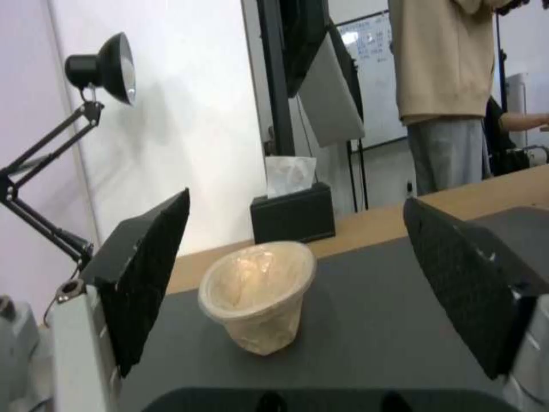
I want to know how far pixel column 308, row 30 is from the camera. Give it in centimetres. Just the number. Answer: 78.0
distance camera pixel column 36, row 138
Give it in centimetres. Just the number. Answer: 79.4
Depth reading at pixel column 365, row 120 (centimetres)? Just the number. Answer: 278.3
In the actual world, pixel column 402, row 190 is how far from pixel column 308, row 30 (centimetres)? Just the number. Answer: 248.2
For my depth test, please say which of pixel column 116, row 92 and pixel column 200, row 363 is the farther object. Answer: pixel column 116, row 92
